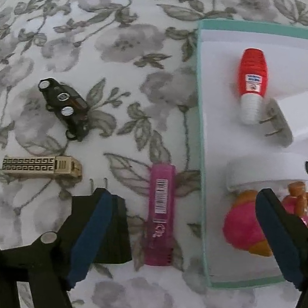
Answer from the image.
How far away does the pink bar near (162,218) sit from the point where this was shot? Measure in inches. 6.3 inches
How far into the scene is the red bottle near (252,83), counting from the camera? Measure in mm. 188 millimetres
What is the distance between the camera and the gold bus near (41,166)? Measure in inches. 6.6 inches
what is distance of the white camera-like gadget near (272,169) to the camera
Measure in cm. 13.6 centimetres
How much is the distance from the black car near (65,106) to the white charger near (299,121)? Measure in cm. 19.1 centimetres
